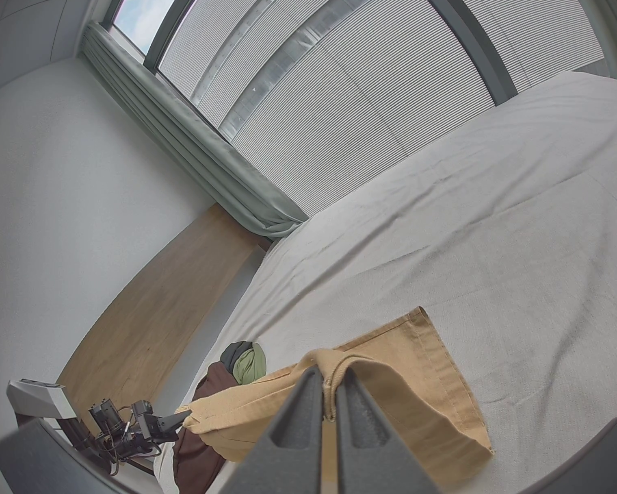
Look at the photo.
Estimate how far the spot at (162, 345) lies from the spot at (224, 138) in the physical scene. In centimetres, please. 120.2 centimetres
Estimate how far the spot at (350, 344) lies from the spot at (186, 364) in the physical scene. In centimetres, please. 87.6 centimetres
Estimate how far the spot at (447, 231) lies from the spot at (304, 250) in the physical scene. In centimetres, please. 62.5 centimetres
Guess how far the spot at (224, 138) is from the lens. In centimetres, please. 121.4 centimetres
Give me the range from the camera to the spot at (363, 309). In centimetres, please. 40.1 centimetres
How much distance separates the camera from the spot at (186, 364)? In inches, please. 32.4 inches
